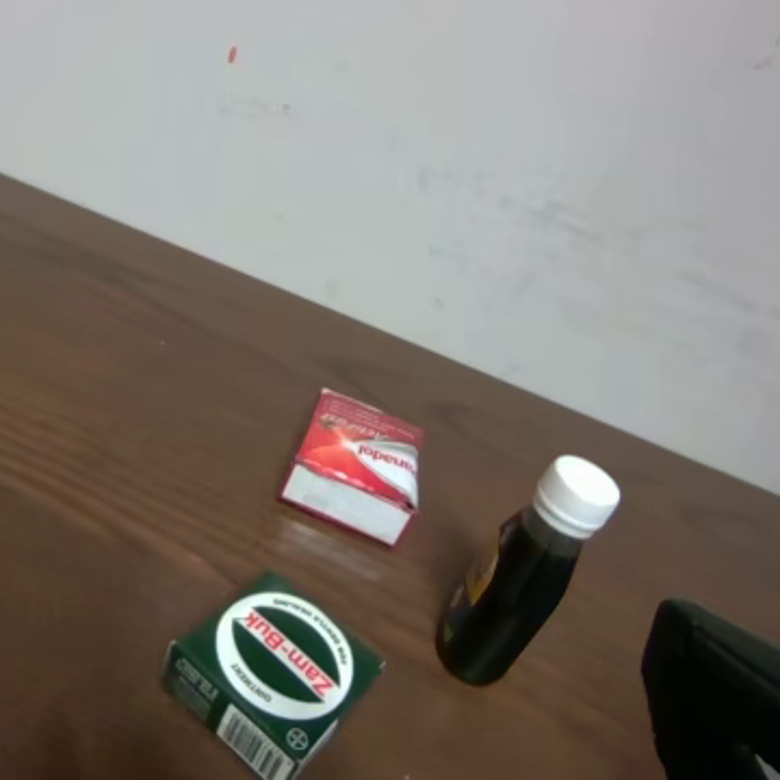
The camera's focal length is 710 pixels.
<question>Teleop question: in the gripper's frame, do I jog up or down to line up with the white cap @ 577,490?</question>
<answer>To aim directly at the white cap @ 577,490, the end effector must shift, in its own frame, down.</answer>
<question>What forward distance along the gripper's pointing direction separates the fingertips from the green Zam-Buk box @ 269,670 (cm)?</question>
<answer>About 11.5 centimetres along the axis.</answer>
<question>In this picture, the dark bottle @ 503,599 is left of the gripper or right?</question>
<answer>right</answer>
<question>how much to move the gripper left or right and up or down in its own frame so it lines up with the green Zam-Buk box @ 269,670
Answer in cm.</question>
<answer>It's 1.0 centimetres to the left and 13.3 centimetres down.</answer>
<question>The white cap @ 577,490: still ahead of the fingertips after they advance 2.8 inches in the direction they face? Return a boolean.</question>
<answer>true</answer>
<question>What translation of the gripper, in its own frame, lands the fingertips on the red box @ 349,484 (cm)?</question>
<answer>The hand-frame displacement from the fingertips to the red box @ 349,484 is 2.7 centimetres to the right, 13.2 centimetres down and 23.7 centimetres forward.</answer>
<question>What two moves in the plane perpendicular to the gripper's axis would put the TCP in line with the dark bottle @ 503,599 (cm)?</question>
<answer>The alignment correction needed for the dark bottle @ 503,599 in the gripper's frame is 8.8 centimetres to the right and 13.9 centimetres down.</answer>
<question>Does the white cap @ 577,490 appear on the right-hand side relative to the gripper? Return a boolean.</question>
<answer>true</answer>
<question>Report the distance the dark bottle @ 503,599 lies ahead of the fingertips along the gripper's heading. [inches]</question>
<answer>6.3 inches in the pointing direction.</answer>
